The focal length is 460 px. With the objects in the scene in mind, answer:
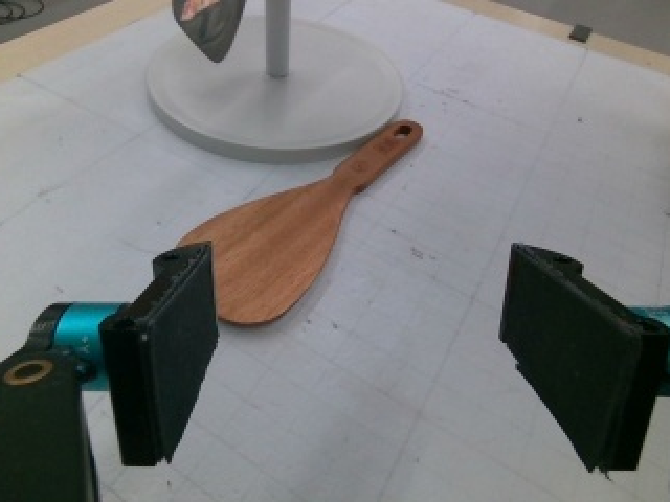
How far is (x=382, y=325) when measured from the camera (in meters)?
0.242

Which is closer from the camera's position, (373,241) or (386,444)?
(386,444)

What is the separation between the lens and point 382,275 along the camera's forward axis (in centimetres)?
26.3

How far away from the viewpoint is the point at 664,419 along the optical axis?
22.8cm

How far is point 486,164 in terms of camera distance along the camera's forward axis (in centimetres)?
34.4

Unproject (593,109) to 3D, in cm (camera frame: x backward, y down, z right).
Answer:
(-41.6, -12.7, 23.2)

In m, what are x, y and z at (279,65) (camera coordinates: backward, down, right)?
(-0.362, -0.148, -0.045)

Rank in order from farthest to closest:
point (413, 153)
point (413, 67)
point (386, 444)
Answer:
point (413, 67), point (413, 153), point (386, 444)

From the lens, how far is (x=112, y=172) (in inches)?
11.47

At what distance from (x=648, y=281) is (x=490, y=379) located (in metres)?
0.137

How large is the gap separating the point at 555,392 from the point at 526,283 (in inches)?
0.88

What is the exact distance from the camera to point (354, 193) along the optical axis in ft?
0.989

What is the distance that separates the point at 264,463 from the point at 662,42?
4.481ft

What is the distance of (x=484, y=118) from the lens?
0.385 metres

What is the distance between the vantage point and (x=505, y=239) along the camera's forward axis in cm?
29.5

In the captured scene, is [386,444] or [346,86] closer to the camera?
[386,444]

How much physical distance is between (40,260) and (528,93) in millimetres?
411
